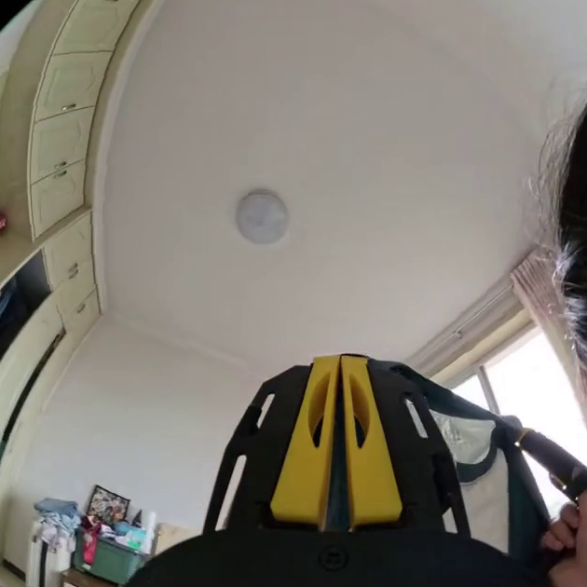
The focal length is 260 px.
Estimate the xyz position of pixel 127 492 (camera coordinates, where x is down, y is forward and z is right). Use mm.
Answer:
(1453, 1478, -1440)

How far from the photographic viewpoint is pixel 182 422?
220.1 cm

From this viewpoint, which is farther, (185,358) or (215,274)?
(185,358)

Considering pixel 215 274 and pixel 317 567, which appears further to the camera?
pixel 215 274

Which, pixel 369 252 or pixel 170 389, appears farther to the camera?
pixel 170 389

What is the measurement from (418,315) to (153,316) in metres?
2.65

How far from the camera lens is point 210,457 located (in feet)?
6.75

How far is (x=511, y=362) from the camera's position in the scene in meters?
1.96

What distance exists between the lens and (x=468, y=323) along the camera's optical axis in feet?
7.42

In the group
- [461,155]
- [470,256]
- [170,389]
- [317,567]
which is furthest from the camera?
[170,389]

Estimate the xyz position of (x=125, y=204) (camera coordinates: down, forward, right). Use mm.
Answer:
(-748, 1835, -1326)

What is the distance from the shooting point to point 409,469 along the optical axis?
5.7 cm

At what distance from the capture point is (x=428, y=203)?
5.420 feet

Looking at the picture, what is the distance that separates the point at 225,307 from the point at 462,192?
215.6cm

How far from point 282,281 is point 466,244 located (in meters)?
1.52

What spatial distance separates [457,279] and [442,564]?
2395 mm

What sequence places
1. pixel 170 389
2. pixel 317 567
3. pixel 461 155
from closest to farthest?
1. pixel 317 567
2. pixel 461 155
3. pixel 170 389

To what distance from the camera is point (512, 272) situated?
188.1 cm

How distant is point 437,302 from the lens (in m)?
2.14

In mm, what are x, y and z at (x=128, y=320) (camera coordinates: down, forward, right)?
(201, 2617, -1832)

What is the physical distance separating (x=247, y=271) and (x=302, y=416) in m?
2.13

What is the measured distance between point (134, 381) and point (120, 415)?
37.8cm

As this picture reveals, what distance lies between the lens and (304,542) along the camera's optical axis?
1.53 inches
